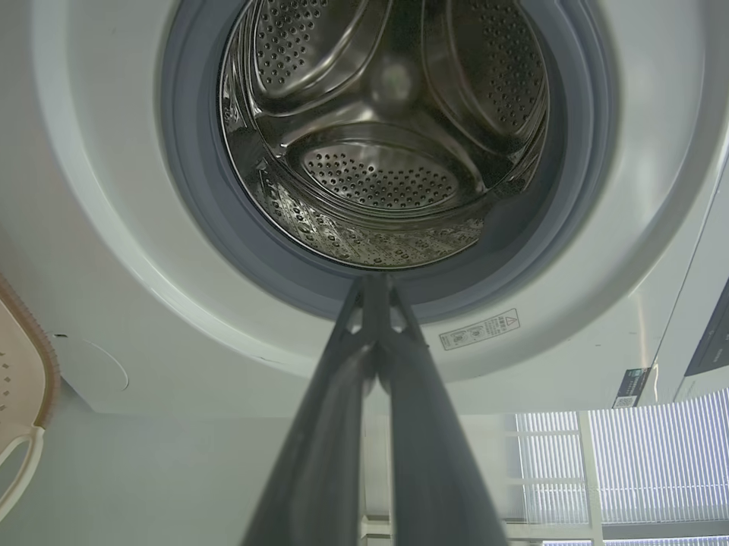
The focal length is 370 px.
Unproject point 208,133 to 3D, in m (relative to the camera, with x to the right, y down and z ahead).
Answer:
(-0.141, -0.126, 0.337)

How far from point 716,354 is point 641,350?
89mm

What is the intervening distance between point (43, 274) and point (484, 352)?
1.502 feet

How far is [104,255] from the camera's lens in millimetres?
354

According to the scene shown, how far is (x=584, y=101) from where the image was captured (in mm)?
246

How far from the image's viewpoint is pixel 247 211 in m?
0.391

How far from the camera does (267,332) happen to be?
41.8 centimetres

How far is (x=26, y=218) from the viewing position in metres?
0.341

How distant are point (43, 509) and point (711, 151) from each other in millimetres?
808

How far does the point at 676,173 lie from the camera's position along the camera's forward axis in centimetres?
26.3

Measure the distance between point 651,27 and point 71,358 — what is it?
0.648 m

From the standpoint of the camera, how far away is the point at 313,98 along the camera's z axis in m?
0.642

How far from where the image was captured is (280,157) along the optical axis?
28.00 inches

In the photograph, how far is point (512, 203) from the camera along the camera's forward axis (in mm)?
355

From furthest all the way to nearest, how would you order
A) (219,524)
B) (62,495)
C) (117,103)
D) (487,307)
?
1. (219,524)
2. (62,495)
3. (487,307)
4. (117,103)

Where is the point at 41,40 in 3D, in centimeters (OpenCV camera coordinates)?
(-22.7, -16.3, 25.4)

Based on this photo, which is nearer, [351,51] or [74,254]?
[74,254]

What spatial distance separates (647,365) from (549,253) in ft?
0.572

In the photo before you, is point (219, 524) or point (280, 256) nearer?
point (280, 256)

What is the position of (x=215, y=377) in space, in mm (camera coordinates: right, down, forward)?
(-174, 122, 446)

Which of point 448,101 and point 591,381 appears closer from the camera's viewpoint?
point 591,381

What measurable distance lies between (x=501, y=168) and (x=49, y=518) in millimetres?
856

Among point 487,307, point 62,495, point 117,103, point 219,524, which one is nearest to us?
point 117,103
